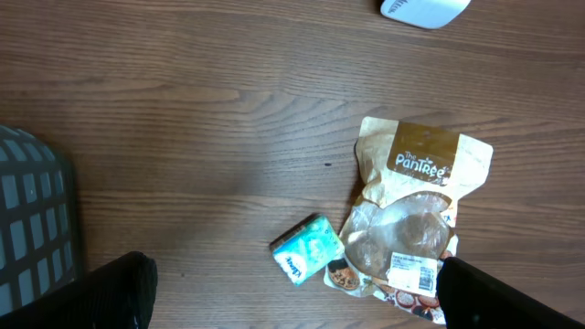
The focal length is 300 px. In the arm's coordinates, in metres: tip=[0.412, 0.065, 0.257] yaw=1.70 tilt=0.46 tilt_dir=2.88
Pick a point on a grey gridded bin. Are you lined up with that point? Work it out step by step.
Grey gridded bin: at (41, 266)
Where the gripper would land: (252, 185)
Offset right in the image ≈ -0.169 m
Offset up in the image ≈ -0.053 m
Image right, in the arm's axes = (cos(yaw), sin(yaw)) = (cos(1.70), sin(1.70)) = (-0.129, 0.992)
Image up, in the arm's axes = (-sin(yaw), cos(yaw)) = (-0.992, -0.129)
Move = offset right · image right + offset up · image up = -0.169 · (-0.129, 0.992) + (-0.053) · (-0.992, -0.129) = (0.074, -0.161) m
Target = tip + move = (0.412, 0.065) + (0.074, -0.161) = (0.486, -0.096) m
Distance to move = √(0.074² + (-0.161)²) = 0.177 m
Lined up (within 0.02 m)? 0.177 ≥ 0.02, so no
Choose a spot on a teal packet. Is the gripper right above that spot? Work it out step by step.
Teal packet: at (309, 245)
Where the gripper would land: (252, 185)
Offset right in the image ≈ 0.064 m
Offset up in the image ≈ -0.067 m
Image right, in the arm's axes = (cos(yaw), sin(yaw)) = (cos(1.70), sin(1.70)) = (-0.129, 0.992)
Image up, in the arm's axes = (-sin(yaw), cos(yaw)) = (-0.992, -0.129)
Move = offset right · image right + offset up · image up = 0.064 · (-0.129, 0.992) + (-0.067) · (-0.992, -0.129) = (0.058, 0.072) m
Target = tip + move = (0.412, 0.065) + (0.058, 0.072) = (0.470, 0.137) m
Distance to move = √(0.058² + 0.072²) = 0.092 m
Lined up (within 0.02 m)? 0.092 ≥ 0.02, so no
